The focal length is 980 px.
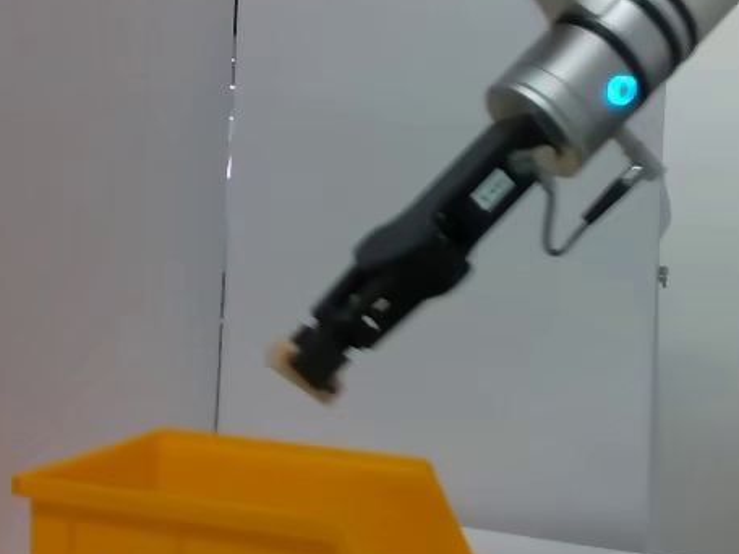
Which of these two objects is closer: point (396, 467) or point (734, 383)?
point (396, 467)

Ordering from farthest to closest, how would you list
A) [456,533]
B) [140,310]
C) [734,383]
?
[734,383]
[140,310]
[456,533]

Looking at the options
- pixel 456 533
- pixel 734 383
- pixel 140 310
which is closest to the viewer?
pixel 456 533

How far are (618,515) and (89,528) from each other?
0.496 metres

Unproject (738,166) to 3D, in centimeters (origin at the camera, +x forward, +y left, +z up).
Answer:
(259.2, -98.1, 29.6)

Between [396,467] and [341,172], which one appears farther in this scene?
[341,172]

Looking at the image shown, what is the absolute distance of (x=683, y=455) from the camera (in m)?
2.633

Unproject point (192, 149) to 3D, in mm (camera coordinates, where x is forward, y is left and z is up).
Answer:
(882, 157, 113)

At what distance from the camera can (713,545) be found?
102.30 inches

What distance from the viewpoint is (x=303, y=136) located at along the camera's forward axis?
92.3 cm

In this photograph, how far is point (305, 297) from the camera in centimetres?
92.8

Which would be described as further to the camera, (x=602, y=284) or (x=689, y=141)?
(x=689, y=141)

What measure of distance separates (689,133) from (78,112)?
2.198 m

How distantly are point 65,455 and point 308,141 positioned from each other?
0.355 metres

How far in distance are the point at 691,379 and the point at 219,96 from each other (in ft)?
6.663

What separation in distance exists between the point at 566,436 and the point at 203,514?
452 mm

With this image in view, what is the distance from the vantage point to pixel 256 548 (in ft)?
1.570

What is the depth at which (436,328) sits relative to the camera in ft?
2.925

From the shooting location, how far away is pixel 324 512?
0.596 metres

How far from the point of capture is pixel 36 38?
684 millimetres

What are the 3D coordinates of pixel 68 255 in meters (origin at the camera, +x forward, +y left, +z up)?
(0.731, 0.218, 0.016)

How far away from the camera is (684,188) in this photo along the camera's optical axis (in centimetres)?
263.9

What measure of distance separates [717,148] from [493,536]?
2.037 m
